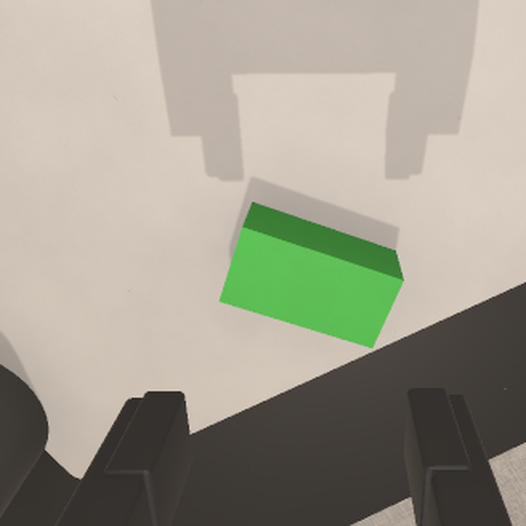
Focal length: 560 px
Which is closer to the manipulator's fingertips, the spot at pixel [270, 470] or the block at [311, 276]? the block at [311, 276]
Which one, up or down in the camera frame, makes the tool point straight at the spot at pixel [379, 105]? up
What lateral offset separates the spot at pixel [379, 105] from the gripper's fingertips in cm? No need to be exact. 3 centimeters to the right
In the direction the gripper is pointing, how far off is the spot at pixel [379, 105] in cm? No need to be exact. 11 centimeters
